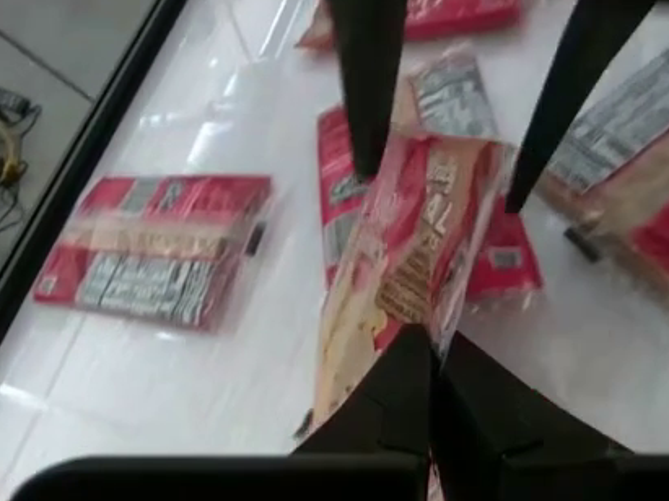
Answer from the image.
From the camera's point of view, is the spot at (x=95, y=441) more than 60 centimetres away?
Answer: No.
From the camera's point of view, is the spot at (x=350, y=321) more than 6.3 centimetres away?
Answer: Yes.
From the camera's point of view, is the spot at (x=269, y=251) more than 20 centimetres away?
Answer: Yes.
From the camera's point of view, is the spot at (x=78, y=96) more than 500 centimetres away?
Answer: No.
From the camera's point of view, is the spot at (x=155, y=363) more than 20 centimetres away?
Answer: Yes.
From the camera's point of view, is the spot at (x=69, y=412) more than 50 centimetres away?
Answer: No.
